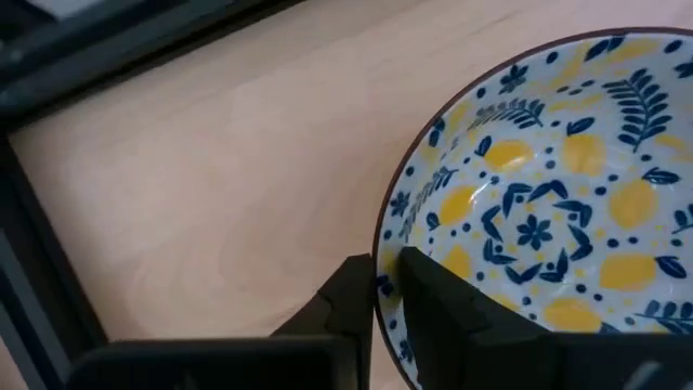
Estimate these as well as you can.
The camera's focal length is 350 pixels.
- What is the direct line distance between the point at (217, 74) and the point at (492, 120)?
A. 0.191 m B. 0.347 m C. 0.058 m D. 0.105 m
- D.
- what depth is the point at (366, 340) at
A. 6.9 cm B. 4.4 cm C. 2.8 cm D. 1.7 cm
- A.
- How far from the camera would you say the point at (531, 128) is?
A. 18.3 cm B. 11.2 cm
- B.
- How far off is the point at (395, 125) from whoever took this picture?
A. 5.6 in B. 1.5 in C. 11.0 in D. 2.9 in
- A.
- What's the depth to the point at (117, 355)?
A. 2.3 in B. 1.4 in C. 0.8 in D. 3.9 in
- B.
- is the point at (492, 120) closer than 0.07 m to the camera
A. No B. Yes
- A.
